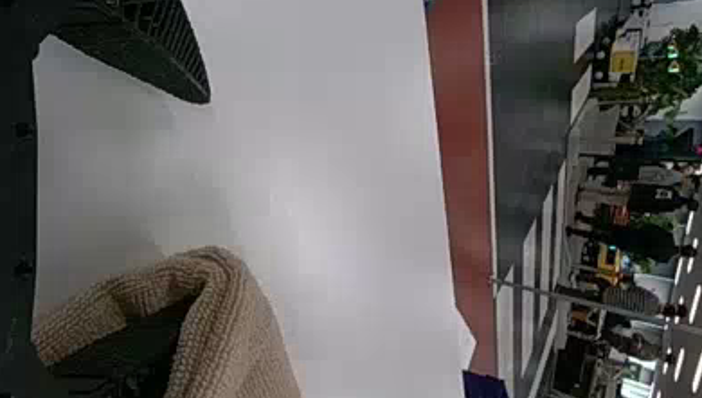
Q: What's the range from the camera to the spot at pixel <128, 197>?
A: Around 17.0 centimeters.
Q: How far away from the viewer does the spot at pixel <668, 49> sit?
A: Around 676.2 centimeters.
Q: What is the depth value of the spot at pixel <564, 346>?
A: Around 616.0 centimeters.
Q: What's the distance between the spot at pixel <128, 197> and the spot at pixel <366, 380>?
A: Around 26.4 centimeters.
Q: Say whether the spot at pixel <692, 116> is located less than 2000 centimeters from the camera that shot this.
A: Yes.
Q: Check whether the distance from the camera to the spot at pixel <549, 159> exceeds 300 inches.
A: No.
